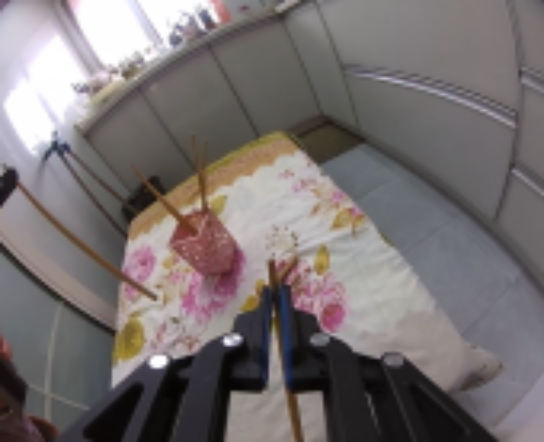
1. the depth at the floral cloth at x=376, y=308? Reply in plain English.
The depth at the floral cloth at x=376, y=308 is 256 mm.
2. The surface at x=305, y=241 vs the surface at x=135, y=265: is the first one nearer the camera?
Yes
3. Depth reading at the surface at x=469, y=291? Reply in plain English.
By my estimate, the surface at x=469, y=291 is 438 mm from the camera.
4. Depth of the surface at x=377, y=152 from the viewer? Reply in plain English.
The surface at x=377, y=152 sits 980 mm from the camera.
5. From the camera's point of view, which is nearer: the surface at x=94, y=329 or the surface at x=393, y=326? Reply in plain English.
When the surface at x=94, y=329 and the surface at x=393, y=326 are compared by distance to the camera, the closer is the surface at x=393, y=326.
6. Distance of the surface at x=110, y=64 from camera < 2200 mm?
Yes
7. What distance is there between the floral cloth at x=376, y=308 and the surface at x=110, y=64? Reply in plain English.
The straight-line distance between the floral cloth at x=376, y=308 and the surface at x=110, y=64 is 2017 mm.
